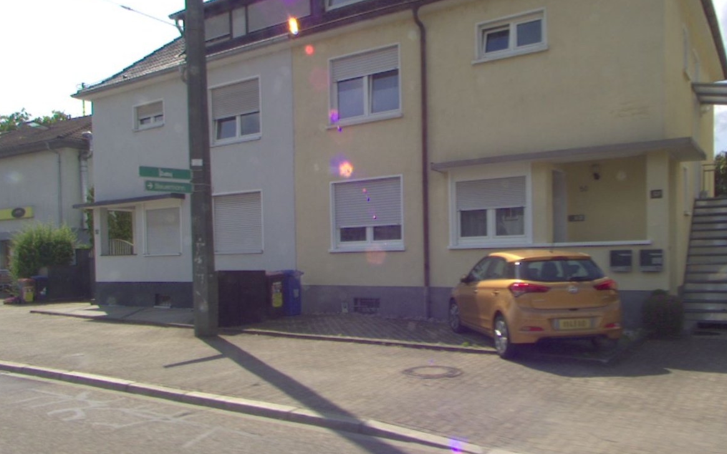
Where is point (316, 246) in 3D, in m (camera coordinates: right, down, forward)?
(-1.15, 0.46, 15.33)

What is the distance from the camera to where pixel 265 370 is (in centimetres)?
834

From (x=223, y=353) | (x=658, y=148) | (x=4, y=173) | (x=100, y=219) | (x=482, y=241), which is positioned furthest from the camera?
(x=4, y=173)

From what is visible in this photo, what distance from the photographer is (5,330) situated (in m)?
13.7

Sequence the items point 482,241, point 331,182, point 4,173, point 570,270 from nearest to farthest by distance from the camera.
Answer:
point 570,270 < point 482,241 < point 331,182 < point 4,173

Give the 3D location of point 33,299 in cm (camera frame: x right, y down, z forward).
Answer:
(-1162, 247, 2209)

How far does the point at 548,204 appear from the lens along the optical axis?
12.0 m

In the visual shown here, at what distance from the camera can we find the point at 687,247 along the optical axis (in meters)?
12.8

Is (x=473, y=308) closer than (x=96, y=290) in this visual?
Yes

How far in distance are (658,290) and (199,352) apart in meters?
8.01

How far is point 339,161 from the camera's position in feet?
49.0

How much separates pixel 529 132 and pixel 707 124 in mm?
7712

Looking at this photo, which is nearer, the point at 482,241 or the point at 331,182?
the point at 482,241

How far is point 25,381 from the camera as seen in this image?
8.46 metres

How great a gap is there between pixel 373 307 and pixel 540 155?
17.4 ft

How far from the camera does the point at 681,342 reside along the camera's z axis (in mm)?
9988

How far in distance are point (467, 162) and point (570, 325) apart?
5060 mm

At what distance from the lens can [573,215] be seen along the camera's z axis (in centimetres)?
1305

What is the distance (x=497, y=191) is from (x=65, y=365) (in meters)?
8.42

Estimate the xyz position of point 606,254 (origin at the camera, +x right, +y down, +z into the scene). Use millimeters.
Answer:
(4565, 493, 11279)

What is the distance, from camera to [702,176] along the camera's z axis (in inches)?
612

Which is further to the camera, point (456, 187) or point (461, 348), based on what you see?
point (456, 187)

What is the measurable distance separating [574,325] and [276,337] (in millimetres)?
5564
